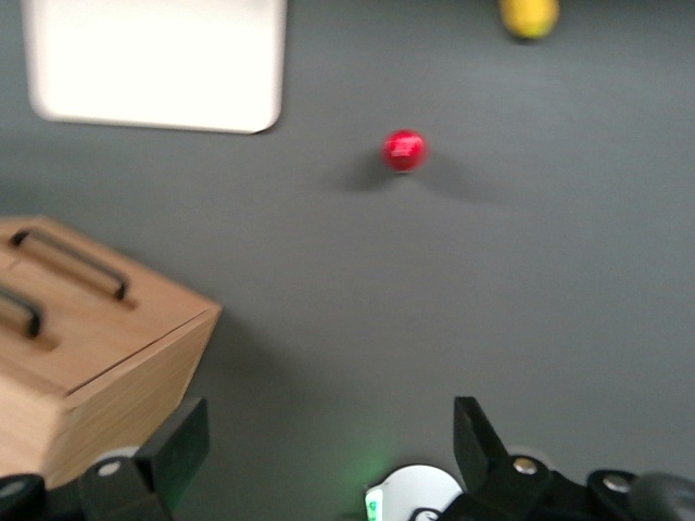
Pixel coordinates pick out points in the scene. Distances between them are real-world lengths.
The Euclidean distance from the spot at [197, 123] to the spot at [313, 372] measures 17 in.
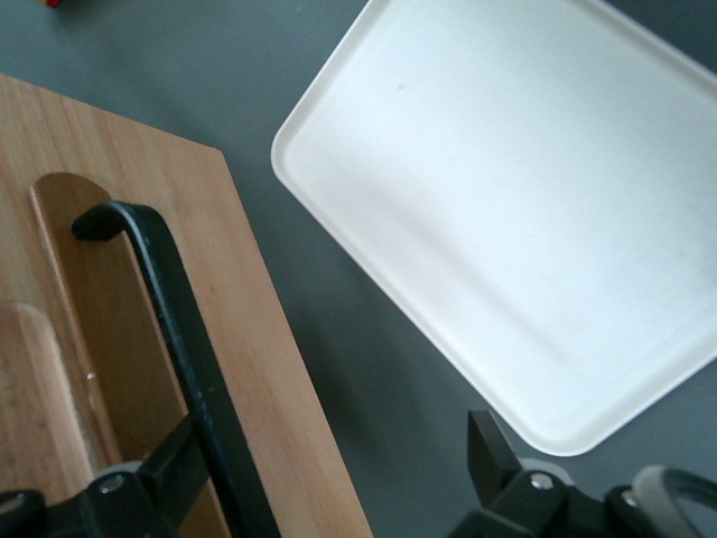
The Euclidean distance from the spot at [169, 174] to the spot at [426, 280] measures 9 in.
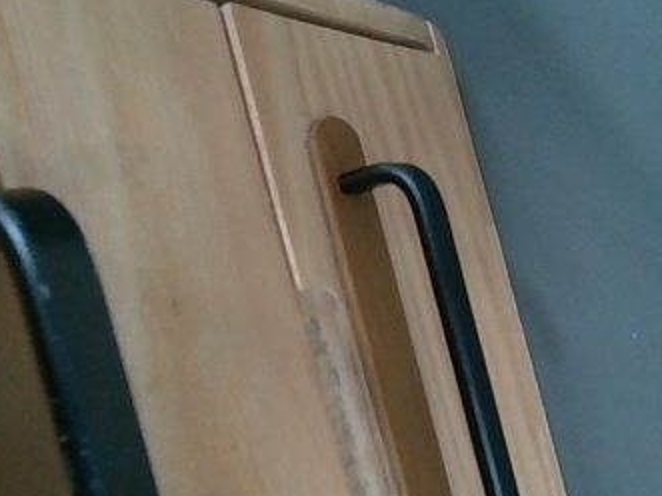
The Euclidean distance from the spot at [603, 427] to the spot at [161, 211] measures 10 in.
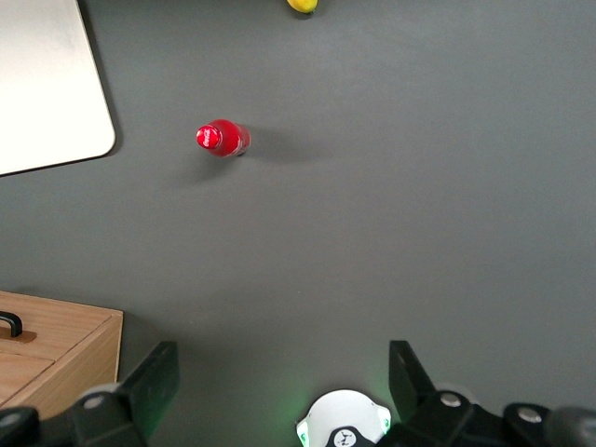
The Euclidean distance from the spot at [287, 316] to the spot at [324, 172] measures 11 in.
